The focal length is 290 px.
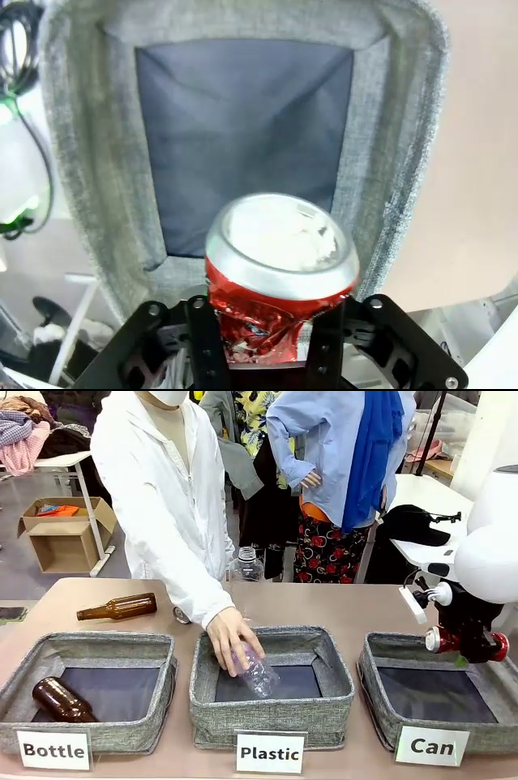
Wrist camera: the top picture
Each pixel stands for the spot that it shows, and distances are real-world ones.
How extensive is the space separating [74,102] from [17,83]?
0.29m

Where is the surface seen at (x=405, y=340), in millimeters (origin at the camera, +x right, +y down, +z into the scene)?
(48, 47, 82)

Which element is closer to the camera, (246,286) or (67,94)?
(246,286)

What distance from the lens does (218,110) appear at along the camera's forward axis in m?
0.22

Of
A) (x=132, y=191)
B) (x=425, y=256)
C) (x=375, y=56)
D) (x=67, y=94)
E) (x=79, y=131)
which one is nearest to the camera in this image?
(x=67, y=94)

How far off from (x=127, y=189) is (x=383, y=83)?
230 mm

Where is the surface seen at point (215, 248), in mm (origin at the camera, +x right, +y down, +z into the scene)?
(-15, 17, 101)

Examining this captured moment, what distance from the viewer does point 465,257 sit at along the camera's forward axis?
1.030 ft

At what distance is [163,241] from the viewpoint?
0.936ft

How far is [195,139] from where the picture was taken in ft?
0.75

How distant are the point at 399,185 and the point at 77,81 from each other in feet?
0.73

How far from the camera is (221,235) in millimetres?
102

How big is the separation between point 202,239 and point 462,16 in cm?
32.0

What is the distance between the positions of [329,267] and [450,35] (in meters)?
0.22

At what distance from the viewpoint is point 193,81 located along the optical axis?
0.20 metres

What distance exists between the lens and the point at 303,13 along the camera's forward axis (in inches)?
6.78

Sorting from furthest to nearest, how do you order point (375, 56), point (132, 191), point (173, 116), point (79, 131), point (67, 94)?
point (132, 191)
point (173, 116)
point (375, 56)
point (79, 131)
point (67, 94)

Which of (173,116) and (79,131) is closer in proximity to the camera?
(79,131)

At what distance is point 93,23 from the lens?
154mm

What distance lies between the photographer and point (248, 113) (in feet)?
0.71

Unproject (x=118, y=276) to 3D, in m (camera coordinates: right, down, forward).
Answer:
(-0.121, 0.065, 0.227)

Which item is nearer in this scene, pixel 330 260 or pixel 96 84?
pixel 330 260
